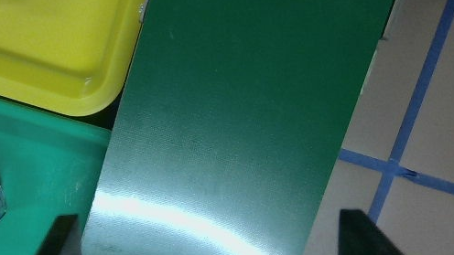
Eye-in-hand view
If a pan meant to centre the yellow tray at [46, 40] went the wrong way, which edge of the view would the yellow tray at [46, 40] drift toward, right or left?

left

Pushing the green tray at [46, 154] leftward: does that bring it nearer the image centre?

no

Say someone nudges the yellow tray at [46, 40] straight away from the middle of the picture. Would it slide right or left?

left

